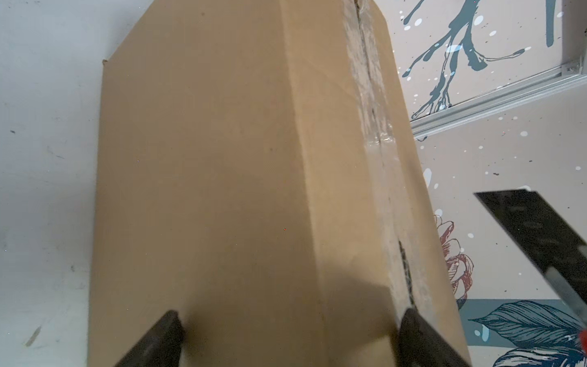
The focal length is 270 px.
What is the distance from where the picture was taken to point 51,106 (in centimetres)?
16.3

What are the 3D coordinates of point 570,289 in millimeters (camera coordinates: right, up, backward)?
(98, -35, -101)

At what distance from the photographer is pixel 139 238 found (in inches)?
5.20

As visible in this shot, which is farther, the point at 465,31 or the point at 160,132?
the point at 465,31

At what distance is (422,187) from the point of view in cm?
17.3

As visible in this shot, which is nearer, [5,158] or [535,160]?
[5,158]

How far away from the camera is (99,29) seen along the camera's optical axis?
7.63 inches

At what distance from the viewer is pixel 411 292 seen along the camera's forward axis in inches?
4.57

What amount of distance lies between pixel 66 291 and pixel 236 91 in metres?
0.15

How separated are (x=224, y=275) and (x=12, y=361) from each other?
12.9 centimetres

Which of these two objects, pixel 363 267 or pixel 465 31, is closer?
pixel 363 267

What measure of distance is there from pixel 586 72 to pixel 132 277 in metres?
0.87

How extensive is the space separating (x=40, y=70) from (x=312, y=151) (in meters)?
0.19

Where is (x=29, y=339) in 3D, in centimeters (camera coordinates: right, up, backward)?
(-13.2, -7.2, -13.9)

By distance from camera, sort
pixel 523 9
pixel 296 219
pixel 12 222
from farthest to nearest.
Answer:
pixel 523 9
pixel 12 222
pixel 296 219

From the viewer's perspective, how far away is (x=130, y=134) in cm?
15.0

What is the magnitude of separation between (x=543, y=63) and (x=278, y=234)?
0.81 m

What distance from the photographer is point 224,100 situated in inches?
4.06

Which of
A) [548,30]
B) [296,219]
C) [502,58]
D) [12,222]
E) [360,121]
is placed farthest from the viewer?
[502,58]

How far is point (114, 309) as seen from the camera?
0.462 ft

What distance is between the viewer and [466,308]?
2.116 feet

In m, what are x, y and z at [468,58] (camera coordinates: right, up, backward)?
(0.387, 0.259, -0.599)

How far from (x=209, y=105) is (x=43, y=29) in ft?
0.50
